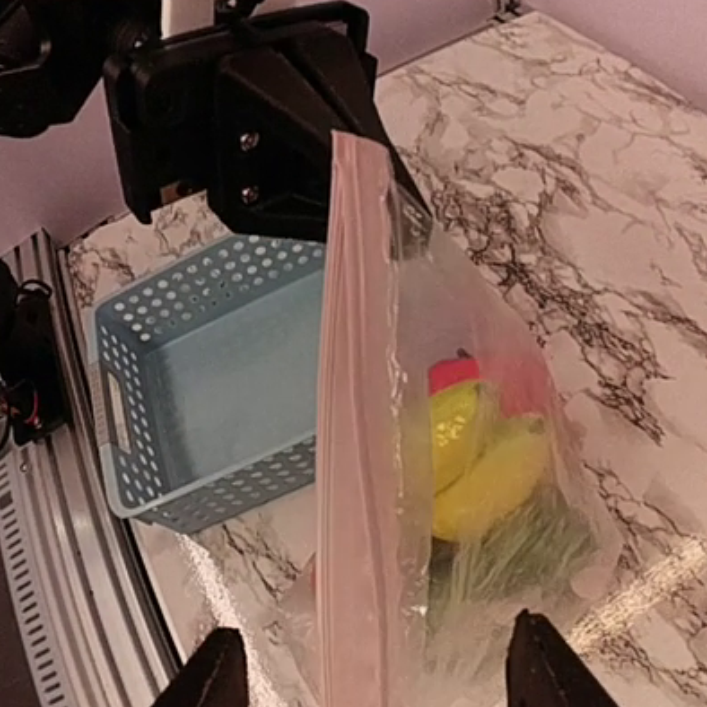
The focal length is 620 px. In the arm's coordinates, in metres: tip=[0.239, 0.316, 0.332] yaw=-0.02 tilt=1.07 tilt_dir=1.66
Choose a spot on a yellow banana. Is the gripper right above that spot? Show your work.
Yellow banana: pixel (508, 472)
Going straight down, the gripper lands at: (468, 695)
Gap right in the image: about 0.031 m
Gap up in the image: about 0.080 m
Image right, in the arm's axes = (cos(yaw), sin(yaw)) = (cos(-0.02), sin(-0.02)) = (1.000, -0.020)
Image up, in the arm's axes = (-sin(yaw), cos(yaw)) = (0.020, 1.000)
Move = gap right * image right + gap up * image up = 0.031 * (1.000, -0.020) + 0.080 * (0.020, 1.000) = (0.033, 0.079) m
Target = tip + move = (0.239, 0.316) + (0.033, 0.079) = (0.272, 0.395) m
Distance to move = sqrt(0.033^2 + 0.079^2) = 0.086 m
Lined up (within 0.02 m)? 0.086 >= 0.02, so no
